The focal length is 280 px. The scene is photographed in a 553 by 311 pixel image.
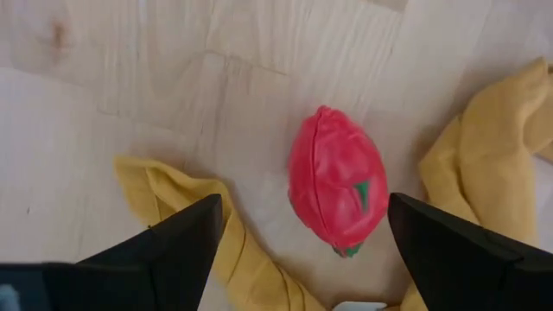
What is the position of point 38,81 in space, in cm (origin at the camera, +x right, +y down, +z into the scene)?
(-11.8, -3.7, 13.7)

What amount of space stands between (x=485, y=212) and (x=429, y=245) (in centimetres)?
8.4

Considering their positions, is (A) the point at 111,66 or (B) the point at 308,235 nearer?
(A) the point at 111,66

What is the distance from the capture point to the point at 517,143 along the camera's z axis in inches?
5.04

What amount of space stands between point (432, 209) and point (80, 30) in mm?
169

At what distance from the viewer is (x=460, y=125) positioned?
0.148 m

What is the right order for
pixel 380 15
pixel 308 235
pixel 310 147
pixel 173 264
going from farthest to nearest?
pixel 308 235 > pixel 380 15 > pixel 310 147 > pixel 173 264

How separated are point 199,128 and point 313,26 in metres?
0.080

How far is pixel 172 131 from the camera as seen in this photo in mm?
149

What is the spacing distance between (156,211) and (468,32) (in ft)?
0.648

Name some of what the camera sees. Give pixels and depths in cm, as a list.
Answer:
- yellow cloth (230, 252): 15.0 cm

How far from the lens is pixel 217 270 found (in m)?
0.152

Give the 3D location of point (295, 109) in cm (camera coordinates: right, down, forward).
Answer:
(1.0, -2.6, 15.3)

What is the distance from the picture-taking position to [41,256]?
0.160 m

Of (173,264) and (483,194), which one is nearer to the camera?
(173,264)

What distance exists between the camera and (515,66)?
0.520 feet

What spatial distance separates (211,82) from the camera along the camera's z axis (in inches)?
5.70

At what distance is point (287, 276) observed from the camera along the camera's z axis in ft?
0.553
